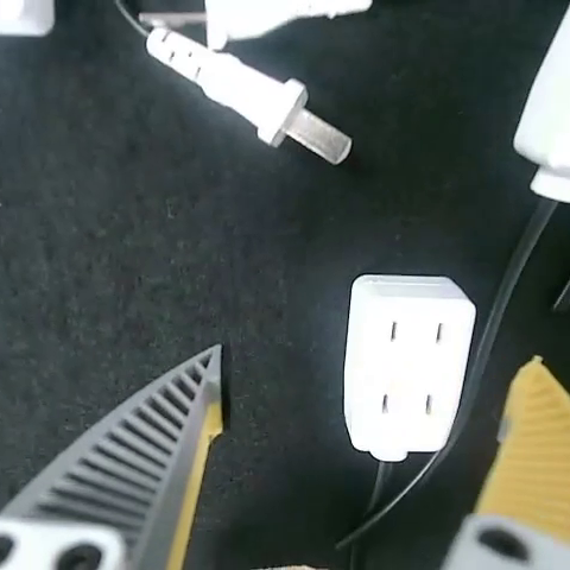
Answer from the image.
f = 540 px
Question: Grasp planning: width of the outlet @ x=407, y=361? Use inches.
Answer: 1.3in

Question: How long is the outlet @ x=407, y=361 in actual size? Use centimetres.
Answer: 5.4cm

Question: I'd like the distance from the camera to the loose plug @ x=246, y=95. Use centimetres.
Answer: 12.1cm

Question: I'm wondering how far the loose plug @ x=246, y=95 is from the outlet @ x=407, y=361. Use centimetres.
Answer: 7.9cm

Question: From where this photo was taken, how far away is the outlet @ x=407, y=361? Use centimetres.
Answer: 14.3cm

